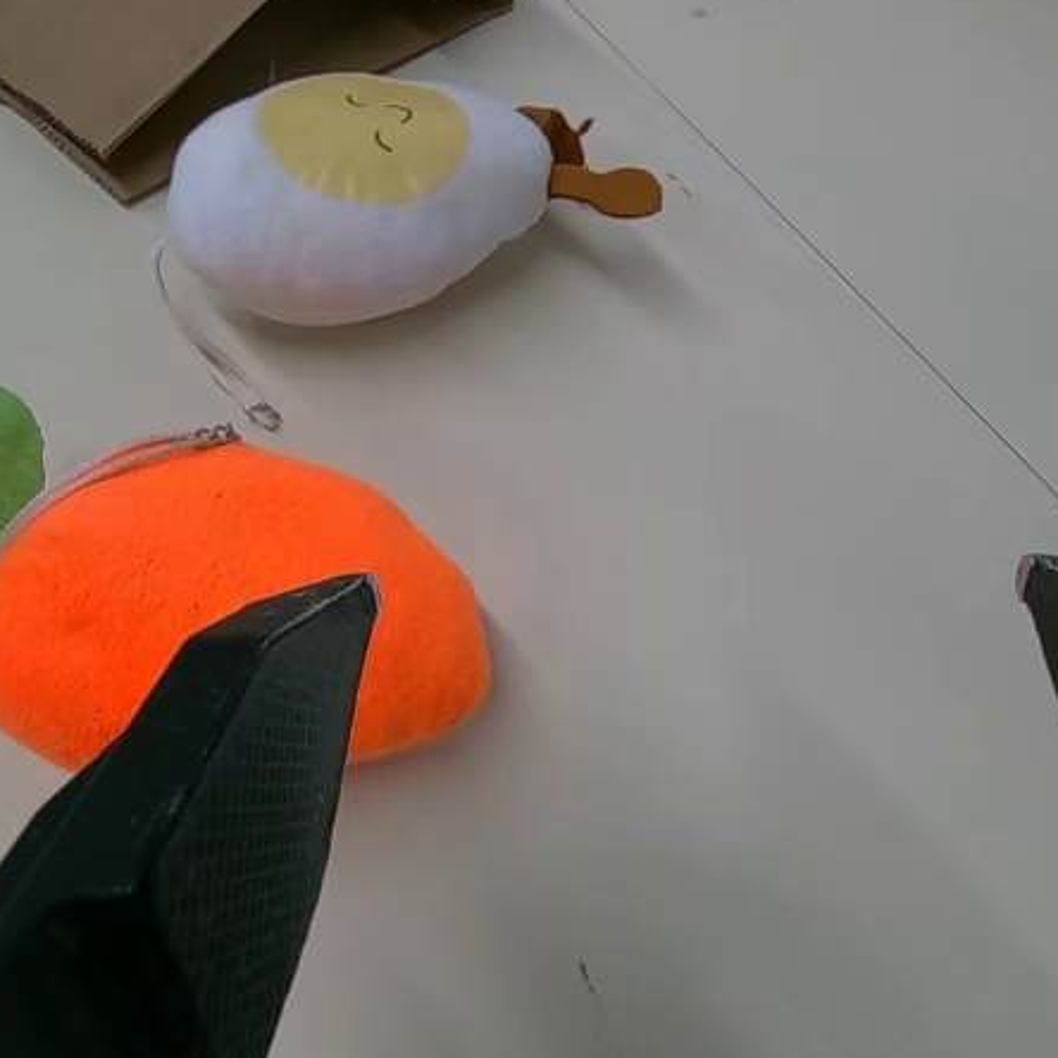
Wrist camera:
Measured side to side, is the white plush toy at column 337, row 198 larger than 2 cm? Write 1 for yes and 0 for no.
1

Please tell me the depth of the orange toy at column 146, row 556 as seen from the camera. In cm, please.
Its depth is about 15.5 cm.

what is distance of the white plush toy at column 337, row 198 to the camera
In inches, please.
Close to 8.3 in.

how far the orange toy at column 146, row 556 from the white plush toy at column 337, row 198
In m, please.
About 0.096 m, straight-line.

